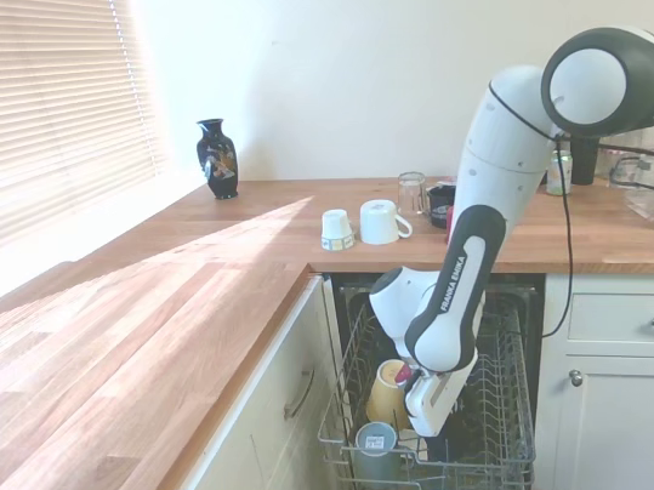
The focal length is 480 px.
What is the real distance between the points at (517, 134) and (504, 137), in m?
0.016
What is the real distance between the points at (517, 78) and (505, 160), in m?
0.096
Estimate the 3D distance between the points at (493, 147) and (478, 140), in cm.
2.4
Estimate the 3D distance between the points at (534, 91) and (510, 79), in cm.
3.4
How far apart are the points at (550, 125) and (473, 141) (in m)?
0.093
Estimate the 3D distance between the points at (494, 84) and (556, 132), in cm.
9.5
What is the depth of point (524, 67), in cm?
57.7
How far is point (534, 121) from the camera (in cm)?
56.4
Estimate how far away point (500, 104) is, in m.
0.573
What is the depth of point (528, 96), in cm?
55.5
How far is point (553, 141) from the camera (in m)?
0.583
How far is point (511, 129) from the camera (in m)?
0.571
